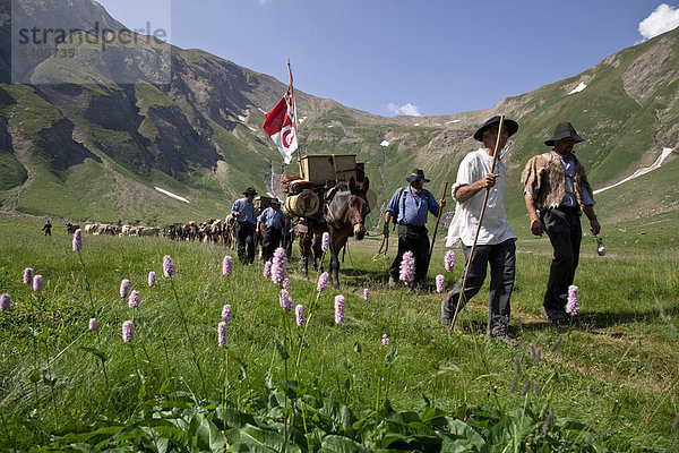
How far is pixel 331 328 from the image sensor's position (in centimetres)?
512

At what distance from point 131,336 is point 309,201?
9423mm

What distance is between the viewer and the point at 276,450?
1.70 m

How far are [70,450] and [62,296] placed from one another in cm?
411

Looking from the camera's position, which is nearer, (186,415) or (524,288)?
(186,415)

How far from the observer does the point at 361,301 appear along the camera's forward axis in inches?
284

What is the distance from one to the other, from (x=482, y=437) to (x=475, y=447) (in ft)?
0.57

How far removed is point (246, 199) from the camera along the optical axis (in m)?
13.9

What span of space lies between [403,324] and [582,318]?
359cm

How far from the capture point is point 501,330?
205 inches

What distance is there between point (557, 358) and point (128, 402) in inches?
196

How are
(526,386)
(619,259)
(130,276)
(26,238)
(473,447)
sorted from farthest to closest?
(26,238)
(619,259)
(130,276)
(473,447)
(526,386)

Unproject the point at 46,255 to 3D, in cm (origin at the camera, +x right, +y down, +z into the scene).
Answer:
(-744, 73, 936)

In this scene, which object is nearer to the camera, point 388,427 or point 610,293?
point 388,427

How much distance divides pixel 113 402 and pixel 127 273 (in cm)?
619

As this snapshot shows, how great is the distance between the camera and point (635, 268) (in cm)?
925

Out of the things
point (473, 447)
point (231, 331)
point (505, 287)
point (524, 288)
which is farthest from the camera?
point (524, 288)

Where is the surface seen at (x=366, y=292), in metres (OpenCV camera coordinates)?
(0.26, 0.64, 3.56)

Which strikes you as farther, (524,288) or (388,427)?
(524,288)

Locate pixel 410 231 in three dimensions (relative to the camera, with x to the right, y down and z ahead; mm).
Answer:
(1817, 131, 9461)

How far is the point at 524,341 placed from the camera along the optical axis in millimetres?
5312

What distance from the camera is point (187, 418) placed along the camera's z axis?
2023mm

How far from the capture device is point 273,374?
295 centimetres
